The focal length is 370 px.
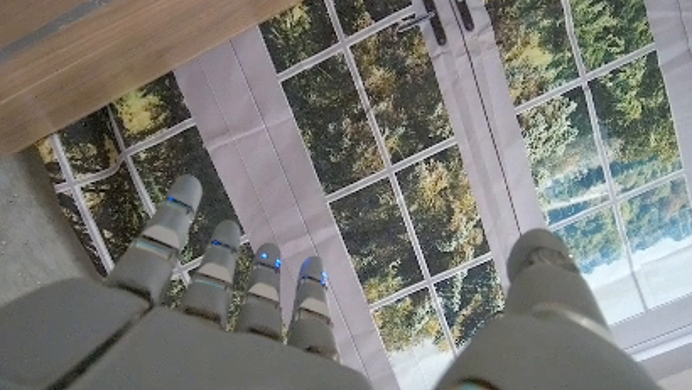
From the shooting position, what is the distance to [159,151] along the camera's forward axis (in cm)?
60.9

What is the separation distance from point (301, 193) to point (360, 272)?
167mm

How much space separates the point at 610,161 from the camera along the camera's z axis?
2.245ft

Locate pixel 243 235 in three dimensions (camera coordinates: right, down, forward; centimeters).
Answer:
(-18.2, 6.7, 64.3)

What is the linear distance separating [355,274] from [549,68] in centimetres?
43.8

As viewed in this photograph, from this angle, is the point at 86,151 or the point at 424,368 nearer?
the point at 86,151

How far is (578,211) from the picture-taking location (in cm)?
68.8

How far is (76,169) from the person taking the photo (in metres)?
0.604

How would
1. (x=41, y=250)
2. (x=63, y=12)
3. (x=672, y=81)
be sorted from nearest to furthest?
1. (x=63, y=12)
2. (x=41, y=250)
3. (x=672, y=81)

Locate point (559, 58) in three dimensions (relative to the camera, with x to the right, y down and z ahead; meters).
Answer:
(0.334, -0.195, 0.662)

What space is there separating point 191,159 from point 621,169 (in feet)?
2.370

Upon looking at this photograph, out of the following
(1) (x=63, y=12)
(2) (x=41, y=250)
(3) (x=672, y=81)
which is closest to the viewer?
(1) (x=63, y=12)

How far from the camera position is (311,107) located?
2.087ft

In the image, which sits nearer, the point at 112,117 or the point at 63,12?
the point at 63,12

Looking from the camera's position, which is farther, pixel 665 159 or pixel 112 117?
pixel 665 159

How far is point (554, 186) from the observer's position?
68.0 centimetres

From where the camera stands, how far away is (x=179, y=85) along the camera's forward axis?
608 millimetres

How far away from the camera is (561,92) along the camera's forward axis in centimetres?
66.6

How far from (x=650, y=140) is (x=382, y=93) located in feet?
1.482

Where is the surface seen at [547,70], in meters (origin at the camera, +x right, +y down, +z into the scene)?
(0.317, -0.179, 0.661)

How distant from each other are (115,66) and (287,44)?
0.256 metres

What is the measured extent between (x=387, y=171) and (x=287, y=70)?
223mm

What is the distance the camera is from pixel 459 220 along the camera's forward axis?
67.1 cm
